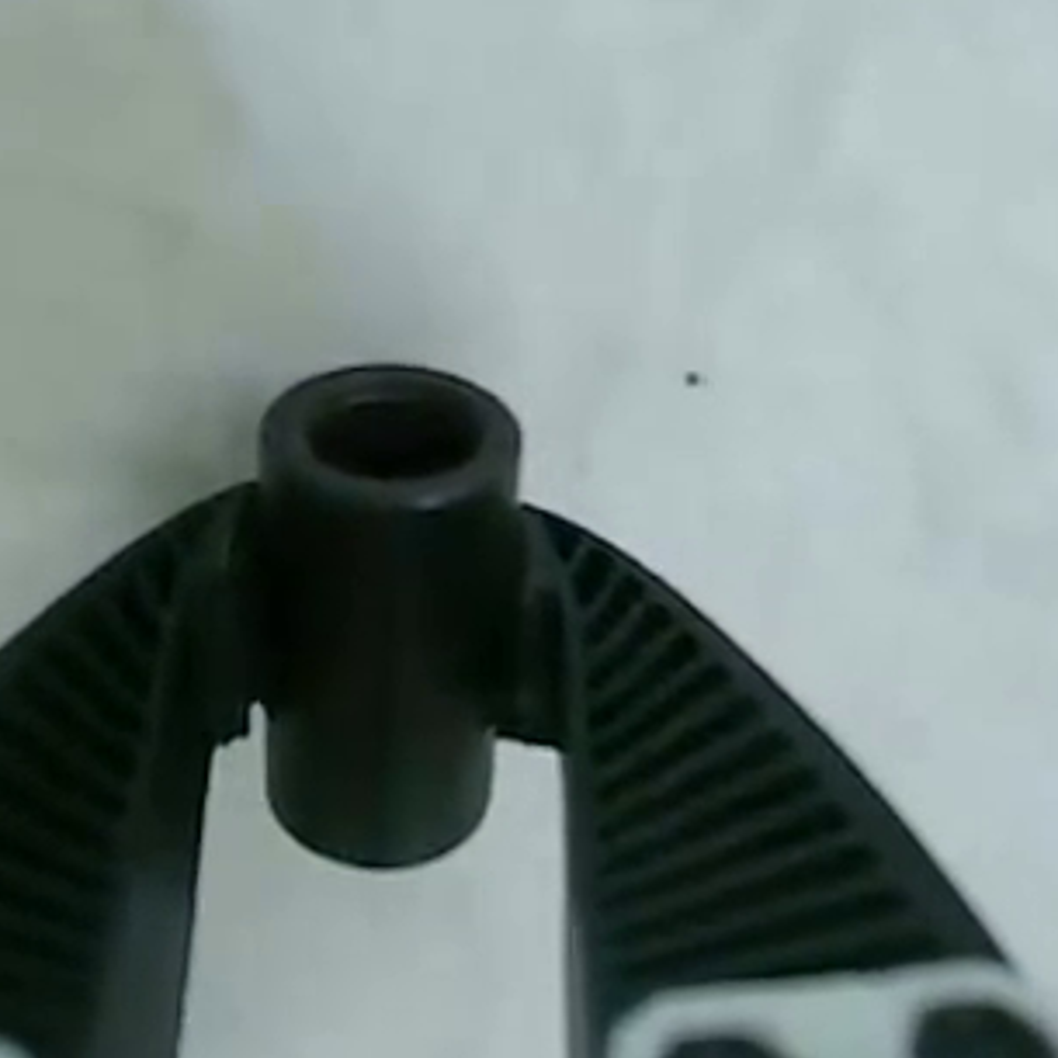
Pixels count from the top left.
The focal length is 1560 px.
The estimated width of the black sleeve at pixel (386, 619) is 2.1 cm.
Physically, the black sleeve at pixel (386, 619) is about 4.3 cm in length.
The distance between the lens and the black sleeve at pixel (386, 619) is 11.9 cm.
